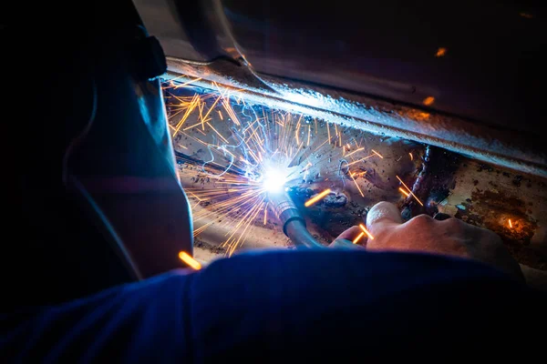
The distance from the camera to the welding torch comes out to 29.2 centimeters.
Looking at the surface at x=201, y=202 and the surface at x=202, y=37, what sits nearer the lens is the surface at x=202, y=37.
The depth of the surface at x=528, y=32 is 13.6 centimeters.
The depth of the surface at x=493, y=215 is 29.1 centimeters.
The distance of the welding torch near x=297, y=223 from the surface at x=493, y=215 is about 18.6 centimeters.
